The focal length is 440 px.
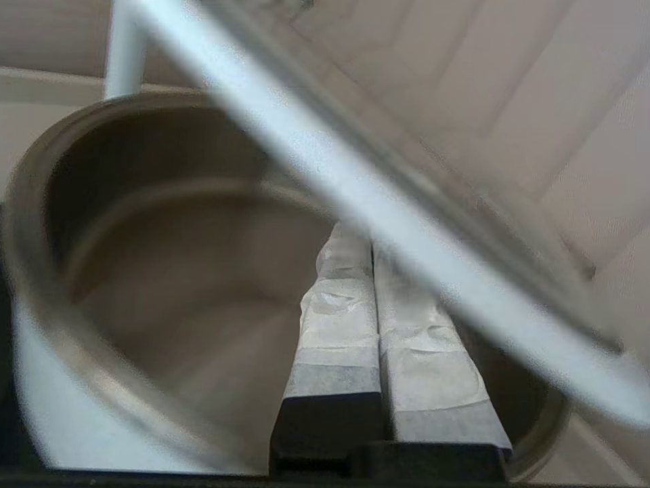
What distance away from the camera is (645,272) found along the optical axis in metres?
0.334

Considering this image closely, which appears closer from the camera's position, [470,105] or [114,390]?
[114,390]

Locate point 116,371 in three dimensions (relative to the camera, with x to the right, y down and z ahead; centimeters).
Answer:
(-6.7, 4.1, 14.1)

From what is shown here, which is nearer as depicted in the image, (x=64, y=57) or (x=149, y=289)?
(x=149, y=289)

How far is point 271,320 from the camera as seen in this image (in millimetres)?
324

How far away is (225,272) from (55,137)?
6.07 inches

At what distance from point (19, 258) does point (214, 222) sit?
208 mm

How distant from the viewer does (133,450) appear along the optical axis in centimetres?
13.5

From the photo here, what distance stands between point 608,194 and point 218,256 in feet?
1.054

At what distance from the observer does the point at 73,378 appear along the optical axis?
143 millimetres

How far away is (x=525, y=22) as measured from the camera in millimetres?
387

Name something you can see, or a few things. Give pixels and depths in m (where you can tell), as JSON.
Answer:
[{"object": "pot", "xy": [68, 379], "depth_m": 0.145}, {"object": "lid", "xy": [373, 196]}]

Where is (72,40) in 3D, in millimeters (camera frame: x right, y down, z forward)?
(-278, -224, 483)

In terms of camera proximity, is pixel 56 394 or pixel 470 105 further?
pixel 470 105

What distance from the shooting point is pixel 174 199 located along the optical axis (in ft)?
1.168

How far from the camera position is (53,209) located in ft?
0.721

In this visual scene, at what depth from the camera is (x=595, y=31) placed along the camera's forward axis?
0.347 meters

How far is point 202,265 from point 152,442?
0.218 meters
